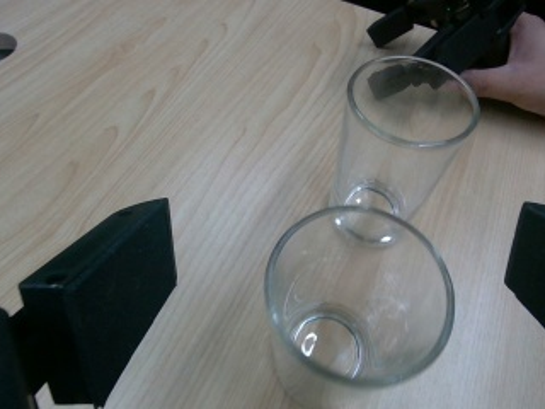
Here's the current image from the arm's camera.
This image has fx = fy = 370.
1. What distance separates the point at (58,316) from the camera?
Estimated at 62 mm.
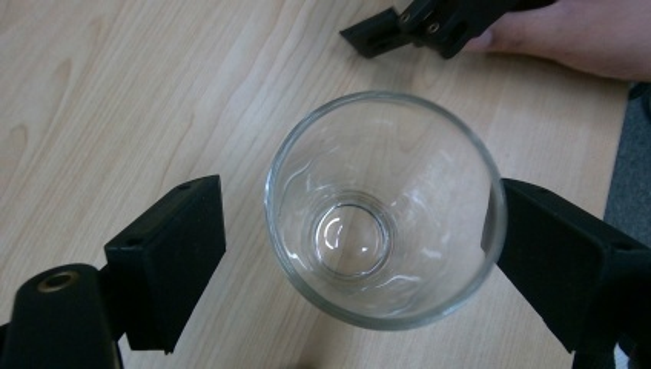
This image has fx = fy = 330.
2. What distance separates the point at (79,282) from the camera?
Estimated at 62 mm.
